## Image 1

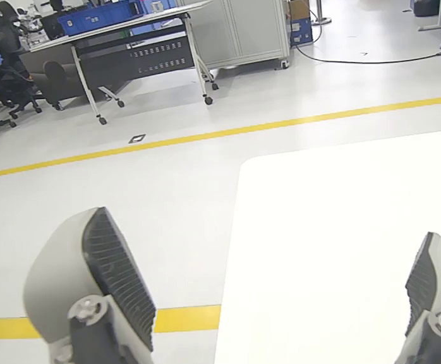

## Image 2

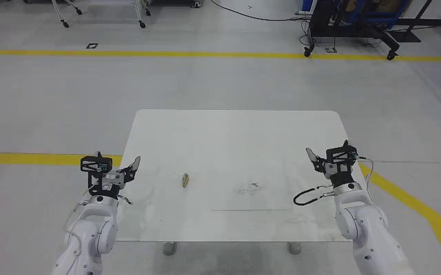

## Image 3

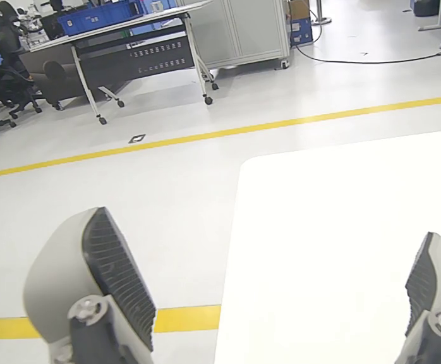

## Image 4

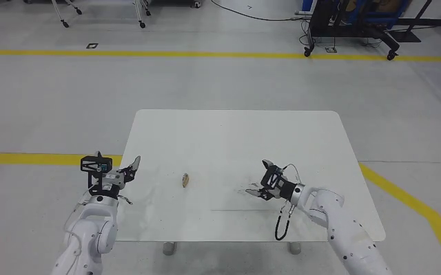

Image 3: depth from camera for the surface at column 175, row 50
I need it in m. Approx. 2.84 meters.
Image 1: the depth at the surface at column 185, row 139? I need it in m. Approx. 2.39 meters.
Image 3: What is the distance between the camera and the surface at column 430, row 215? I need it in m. Approx. 0.33 meters.
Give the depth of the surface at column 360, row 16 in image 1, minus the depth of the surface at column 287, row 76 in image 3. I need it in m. 1.24 meters.
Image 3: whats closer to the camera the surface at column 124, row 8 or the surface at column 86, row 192 The surface at column 86, row 192.
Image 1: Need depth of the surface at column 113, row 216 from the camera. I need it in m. Approx. 1.84 meters.
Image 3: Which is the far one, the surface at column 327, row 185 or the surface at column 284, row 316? The surface at column 327, row 185.
